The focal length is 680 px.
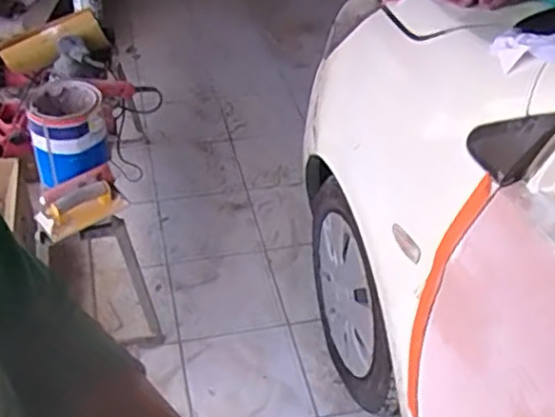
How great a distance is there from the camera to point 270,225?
2.27 metres

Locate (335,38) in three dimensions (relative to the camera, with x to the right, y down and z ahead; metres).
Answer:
(0.135, -0.395, 1.596)

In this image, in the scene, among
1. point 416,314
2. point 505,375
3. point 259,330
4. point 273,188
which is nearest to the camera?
point 505,375

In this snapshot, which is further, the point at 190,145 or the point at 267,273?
the point at 190,145

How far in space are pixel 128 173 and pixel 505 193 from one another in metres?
1.55

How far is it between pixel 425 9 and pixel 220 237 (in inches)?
46.18

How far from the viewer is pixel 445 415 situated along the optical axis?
1.08m

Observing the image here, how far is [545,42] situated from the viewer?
91.1 cm

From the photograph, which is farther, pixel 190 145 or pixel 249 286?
pixel 190 145

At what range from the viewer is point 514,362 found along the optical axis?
0.86m

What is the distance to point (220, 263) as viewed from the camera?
7.036 feet

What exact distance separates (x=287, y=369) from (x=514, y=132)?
108.1cm

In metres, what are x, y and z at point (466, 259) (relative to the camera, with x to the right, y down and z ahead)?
(0.265, 0.071, 0.960)

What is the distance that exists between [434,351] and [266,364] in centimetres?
81.2

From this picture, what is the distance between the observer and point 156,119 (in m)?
2.72

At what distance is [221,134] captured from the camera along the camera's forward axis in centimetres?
271.2

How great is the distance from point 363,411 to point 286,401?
19.6cm

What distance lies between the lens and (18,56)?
2002 mm

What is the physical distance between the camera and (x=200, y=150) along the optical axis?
2.60 meters

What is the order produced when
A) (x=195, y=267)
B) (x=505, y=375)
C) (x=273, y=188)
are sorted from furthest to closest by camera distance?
1. (x=273, y=188)
2. (x=195, y=267)
3. (x=505, y=375)

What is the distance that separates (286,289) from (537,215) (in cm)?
121.6

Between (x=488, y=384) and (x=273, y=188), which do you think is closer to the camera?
(x=488, y=384)

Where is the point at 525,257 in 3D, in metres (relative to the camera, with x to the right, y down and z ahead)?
(0.303, 0.060, 0.842)
